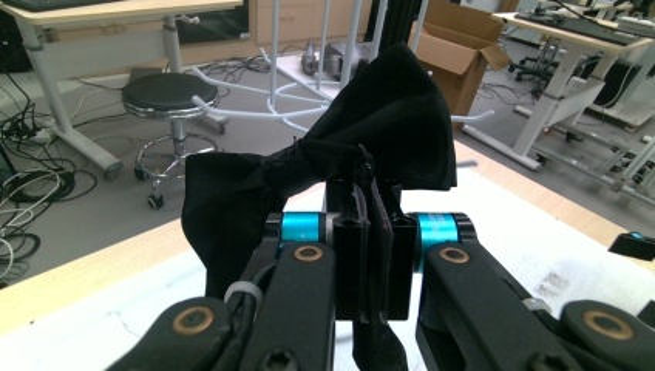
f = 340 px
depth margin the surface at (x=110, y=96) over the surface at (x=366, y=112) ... 1.832 metres.
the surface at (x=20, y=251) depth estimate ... 1.071 metres.
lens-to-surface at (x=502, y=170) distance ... 0.628 metres.
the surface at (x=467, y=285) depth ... 0.063 metres.
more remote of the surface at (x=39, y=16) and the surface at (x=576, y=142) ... The surface at (x=576, y=142).
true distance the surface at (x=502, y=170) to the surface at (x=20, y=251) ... 1.409 metres.
